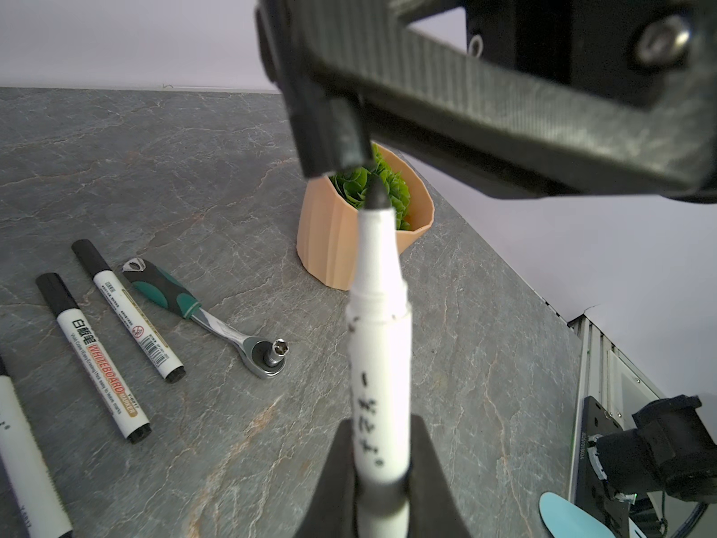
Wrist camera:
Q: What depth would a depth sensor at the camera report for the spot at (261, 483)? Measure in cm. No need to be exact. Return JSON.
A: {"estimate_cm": 23}
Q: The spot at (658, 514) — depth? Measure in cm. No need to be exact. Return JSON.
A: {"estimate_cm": 37}
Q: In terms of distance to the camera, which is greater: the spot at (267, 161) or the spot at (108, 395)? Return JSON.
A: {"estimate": "spot at (267, 161)"}
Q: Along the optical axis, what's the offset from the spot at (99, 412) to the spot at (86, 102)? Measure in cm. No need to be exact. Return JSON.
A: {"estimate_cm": 14}
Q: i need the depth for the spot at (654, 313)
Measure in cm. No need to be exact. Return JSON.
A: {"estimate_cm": 56}
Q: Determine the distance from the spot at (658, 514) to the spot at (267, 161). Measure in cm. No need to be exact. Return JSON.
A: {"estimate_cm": 67}
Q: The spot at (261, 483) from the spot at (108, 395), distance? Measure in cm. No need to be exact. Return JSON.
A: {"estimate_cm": 12}
